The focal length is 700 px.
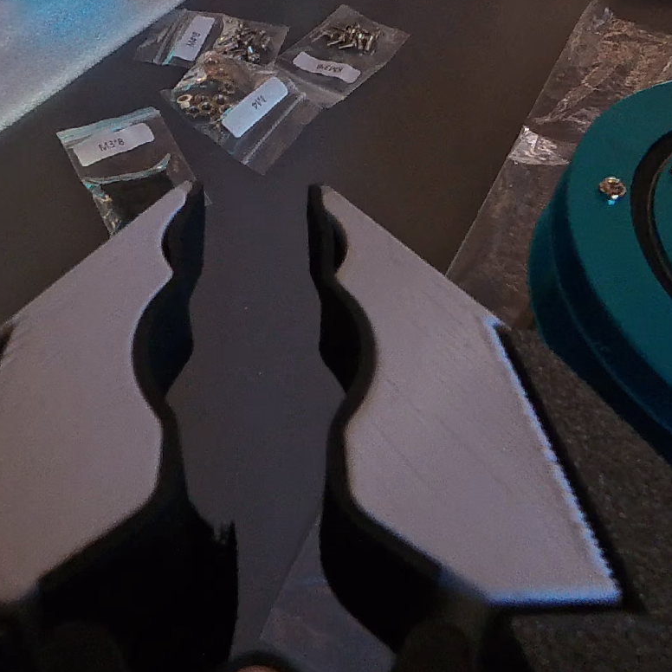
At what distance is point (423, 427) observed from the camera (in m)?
0.083

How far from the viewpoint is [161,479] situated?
0.074 m

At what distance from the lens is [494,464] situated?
8.0 centimetres

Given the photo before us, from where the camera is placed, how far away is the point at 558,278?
17.3cm

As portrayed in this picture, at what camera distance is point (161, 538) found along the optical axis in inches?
2.80

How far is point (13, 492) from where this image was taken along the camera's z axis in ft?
0.234

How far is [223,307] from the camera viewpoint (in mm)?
229

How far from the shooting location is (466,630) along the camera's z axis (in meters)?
0.068

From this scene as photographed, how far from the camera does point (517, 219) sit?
0.261 m
